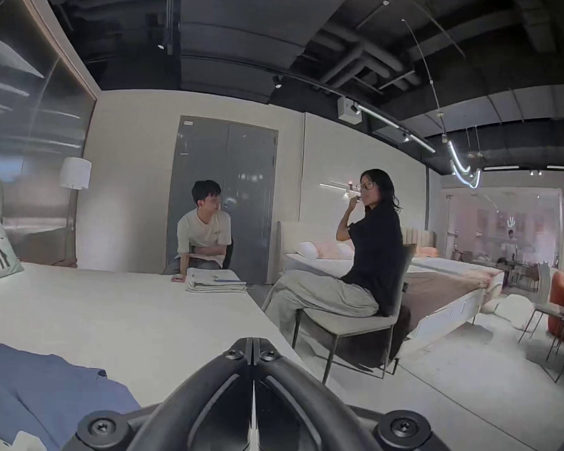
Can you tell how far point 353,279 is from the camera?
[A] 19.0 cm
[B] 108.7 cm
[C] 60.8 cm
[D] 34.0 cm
[B]

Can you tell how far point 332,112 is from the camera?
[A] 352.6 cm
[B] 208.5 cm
[A]

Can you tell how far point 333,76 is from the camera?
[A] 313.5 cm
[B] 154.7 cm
[A]

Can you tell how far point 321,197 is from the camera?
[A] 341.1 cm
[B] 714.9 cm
[A]

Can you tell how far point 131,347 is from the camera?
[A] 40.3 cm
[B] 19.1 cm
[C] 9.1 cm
[A]

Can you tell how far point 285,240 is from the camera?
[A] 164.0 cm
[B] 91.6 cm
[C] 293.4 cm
[C]

